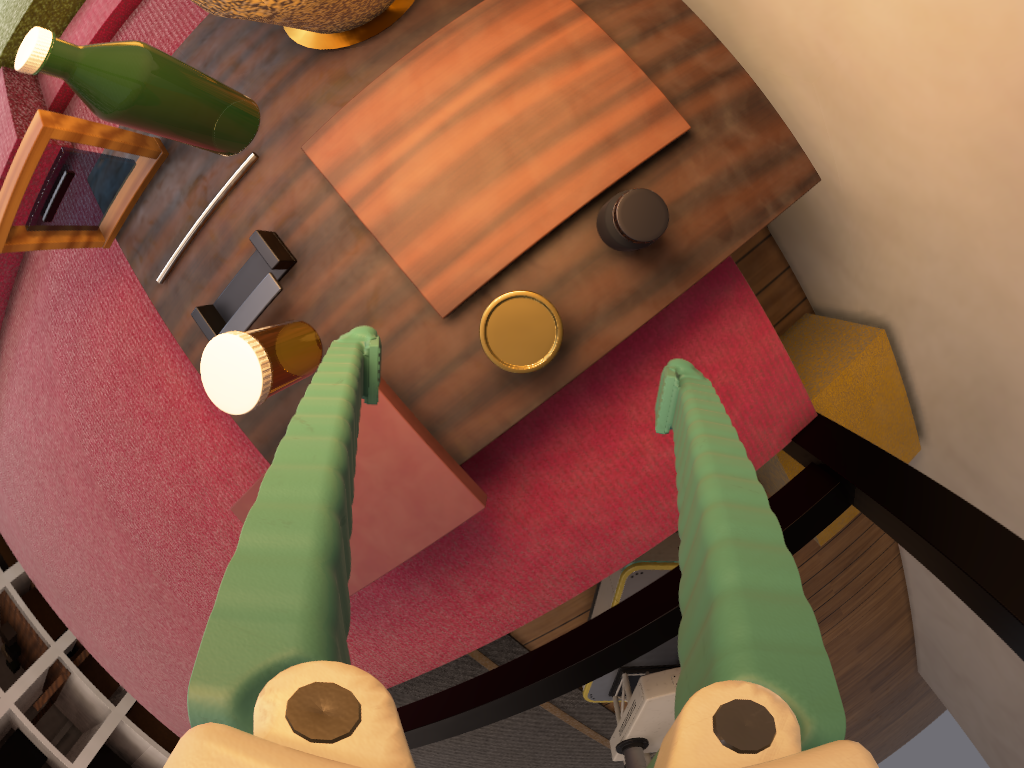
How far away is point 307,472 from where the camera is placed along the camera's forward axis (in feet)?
0.342

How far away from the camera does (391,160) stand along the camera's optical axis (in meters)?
0.411

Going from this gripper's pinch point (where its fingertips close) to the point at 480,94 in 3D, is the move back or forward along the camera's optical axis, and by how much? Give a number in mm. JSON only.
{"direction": "forward", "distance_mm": 89}

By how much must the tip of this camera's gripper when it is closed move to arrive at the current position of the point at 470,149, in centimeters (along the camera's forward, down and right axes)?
(10.4, -23.2, -4.8)

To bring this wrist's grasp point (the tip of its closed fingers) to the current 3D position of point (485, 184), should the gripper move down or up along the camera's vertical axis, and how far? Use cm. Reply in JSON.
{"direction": "up", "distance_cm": 19.4}

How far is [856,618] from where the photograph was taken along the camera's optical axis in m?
1.536

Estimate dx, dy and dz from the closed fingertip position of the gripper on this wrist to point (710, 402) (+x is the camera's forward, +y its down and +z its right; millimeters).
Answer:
(-88, 16, 97)

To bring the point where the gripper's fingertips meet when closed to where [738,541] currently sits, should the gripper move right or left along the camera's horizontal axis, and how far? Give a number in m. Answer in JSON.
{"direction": "right", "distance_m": 0.048}

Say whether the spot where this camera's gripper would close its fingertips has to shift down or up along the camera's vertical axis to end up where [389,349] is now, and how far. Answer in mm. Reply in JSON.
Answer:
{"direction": "up", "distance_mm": 32}

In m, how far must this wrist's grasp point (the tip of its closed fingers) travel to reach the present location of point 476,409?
0.200

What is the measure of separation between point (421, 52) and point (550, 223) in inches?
9.56

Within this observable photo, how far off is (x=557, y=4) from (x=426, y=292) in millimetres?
360

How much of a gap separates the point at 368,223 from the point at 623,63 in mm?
323

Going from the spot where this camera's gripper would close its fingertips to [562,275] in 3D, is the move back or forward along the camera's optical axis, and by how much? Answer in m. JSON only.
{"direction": "forward", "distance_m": 0.153}

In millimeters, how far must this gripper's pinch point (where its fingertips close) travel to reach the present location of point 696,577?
214

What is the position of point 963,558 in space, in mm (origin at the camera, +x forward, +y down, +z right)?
(257, 177, 458)

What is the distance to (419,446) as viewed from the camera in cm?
47.5

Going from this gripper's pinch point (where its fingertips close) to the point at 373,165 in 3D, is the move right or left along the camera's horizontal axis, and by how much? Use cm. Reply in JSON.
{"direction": "left", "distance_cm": 15.1}

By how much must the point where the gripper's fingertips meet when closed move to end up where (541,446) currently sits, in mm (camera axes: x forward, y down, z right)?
(339, 97, 37)

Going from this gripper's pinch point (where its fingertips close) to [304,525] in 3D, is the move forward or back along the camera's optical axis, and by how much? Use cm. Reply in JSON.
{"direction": "back", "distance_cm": 22.1}
